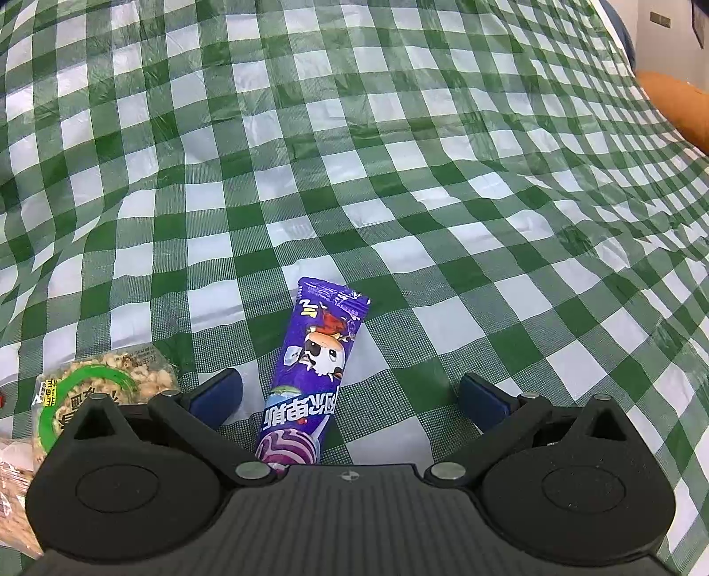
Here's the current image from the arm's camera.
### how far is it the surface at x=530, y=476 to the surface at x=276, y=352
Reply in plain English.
The vector from the surface at x=530, y=476 to the surface at x=276, y=352 has a length of 12.3 centimeters.

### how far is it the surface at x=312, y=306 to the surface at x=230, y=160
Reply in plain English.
The vector from the surface at x=312, y=306 to the surface at x=230, y=160 has a length of 18.6 centimeters.

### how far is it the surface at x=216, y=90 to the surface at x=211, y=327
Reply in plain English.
The vector from the surface at x=216, y=90 to the surface at x=211, y=327 has a length of 22.0 centimeters.

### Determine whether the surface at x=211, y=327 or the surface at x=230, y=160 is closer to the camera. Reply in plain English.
In the depth comparison of the surface at x=211, y=327 and the surface at x=230, y=160, the closer one is the surface at x=211, y=327.

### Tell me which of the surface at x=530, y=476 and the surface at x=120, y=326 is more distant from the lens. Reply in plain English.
Between the surface at x=530, y=476 and the surface at x=120, y=326, the object deeper in the scene is the surface at x=120, y=326.

